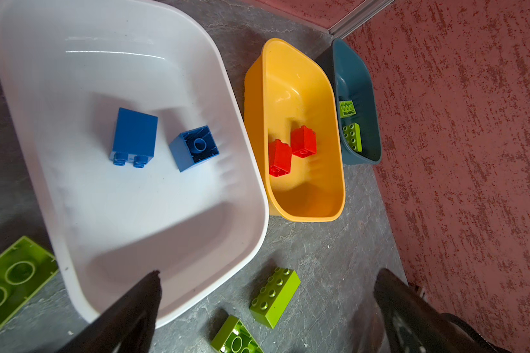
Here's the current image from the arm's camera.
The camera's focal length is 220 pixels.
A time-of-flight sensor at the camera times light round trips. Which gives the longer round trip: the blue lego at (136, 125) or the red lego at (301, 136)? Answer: The red lego
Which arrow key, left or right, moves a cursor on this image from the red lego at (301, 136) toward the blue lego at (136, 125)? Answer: Left
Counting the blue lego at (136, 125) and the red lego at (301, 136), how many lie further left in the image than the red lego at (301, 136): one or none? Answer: One
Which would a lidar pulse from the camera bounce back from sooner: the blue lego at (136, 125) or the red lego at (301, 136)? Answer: The blue lego
